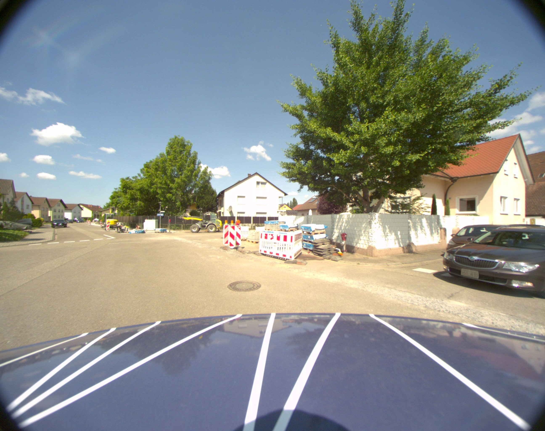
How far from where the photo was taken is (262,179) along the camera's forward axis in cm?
3436

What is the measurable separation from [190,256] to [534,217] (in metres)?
32.4

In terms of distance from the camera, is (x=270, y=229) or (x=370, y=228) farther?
(x=270, y=229)

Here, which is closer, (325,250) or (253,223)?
(325,250)

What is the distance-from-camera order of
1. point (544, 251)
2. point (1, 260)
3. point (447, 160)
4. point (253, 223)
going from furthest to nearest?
point (253, 223)
point (1, 260)
point (447, 160)
point (544, 251)

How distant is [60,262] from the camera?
280 inches

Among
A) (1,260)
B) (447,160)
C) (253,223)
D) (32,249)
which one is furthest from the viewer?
(253,223)

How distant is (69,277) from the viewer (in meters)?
5.36

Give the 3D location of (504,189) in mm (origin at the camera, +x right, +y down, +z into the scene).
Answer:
(18312, -2236, 15158)

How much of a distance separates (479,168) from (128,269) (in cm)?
2320

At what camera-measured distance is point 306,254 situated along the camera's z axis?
10.2 meters

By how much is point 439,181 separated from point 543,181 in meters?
20.2

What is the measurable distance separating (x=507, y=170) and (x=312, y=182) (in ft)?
57.4

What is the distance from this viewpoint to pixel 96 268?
20.7ft

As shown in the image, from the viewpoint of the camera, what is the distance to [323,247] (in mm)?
9349

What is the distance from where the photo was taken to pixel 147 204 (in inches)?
1183

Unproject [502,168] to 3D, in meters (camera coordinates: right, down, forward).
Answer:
(17.77, -3.82, 14.86)

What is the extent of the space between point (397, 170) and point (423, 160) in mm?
1253

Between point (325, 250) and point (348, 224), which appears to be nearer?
point (325, 250)

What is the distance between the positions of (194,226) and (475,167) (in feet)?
88.7

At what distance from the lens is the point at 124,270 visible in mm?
6064

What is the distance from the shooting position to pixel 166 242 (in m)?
13.3

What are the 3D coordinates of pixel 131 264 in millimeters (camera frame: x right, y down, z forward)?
(-5044, 1656, 6787)
